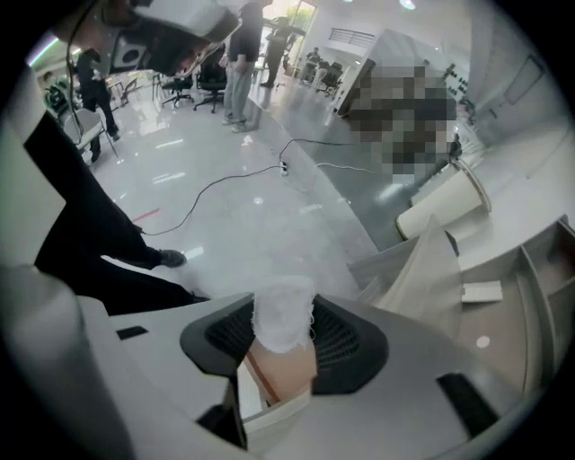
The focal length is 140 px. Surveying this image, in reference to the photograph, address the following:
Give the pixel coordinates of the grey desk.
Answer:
[422, 270]

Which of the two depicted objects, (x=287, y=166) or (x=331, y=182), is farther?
(x=287, y=166)

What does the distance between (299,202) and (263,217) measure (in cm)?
37.4

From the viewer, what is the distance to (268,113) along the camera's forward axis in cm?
137.2

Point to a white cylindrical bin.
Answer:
(445, 207)

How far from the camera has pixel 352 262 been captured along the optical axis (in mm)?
1081

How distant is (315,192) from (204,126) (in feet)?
6.105

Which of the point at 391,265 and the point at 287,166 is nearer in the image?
the point at 391,265

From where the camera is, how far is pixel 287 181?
129.7cm

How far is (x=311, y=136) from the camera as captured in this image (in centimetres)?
135.3

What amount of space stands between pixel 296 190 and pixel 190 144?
55.98 inches

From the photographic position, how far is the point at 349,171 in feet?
4.015

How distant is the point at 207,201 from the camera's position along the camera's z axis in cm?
99.3

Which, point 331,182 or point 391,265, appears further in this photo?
point 331,182

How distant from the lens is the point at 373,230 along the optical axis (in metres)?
0.971

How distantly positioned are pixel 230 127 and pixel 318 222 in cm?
179.5

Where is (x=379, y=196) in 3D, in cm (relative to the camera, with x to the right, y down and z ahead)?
(93.0, -34.2, 121.0)

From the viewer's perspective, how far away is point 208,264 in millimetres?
807

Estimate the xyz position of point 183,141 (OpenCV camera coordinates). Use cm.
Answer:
(-131.0, -109.6, 123.5)
